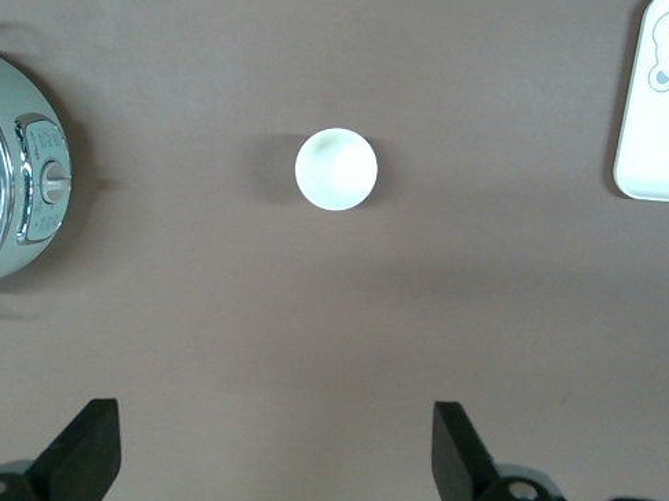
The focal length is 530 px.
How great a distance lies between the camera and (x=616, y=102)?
584 millimetres

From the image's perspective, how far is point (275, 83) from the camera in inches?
21.92

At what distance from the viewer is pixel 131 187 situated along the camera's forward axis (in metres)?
0.572

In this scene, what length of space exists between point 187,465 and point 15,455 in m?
0.209

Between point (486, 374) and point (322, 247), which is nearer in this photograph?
point (322, 247)

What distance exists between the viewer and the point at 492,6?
1.813 feet

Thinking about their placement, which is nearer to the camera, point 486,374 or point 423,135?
point 423,135

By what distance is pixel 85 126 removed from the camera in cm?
55.4

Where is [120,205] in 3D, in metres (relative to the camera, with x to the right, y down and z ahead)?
(-0.237, -0.050, 0.576)

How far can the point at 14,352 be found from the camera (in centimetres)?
60.7

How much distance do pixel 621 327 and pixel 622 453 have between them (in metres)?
0.167

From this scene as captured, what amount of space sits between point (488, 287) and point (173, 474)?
1.452ft

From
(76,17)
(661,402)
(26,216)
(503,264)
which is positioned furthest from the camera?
(661,402)

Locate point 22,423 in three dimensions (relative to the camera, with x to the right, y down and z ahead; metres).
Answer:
(-0.376, 0.209, 0.628)

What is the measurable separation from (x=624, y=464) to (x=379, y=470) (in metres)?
0.306

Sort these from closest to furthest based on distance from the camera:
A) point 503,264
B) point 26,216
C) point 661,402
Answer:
1. point 26,216
2. point 503,264
3. point 661,402

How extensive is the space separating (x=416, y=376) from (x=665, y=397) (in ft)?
1.009

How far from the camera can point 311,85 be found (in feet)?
1.836

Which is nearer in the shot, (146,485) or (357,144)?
(357,144)

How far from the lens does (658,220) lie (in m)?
0.618

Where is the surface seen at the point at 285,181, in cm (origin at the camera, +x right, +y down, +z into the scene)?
(-5.5, -7.6, 58.2)

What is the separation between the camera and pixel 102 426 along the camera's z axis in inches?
5.38

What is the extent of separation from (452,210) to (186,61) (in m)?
0.331
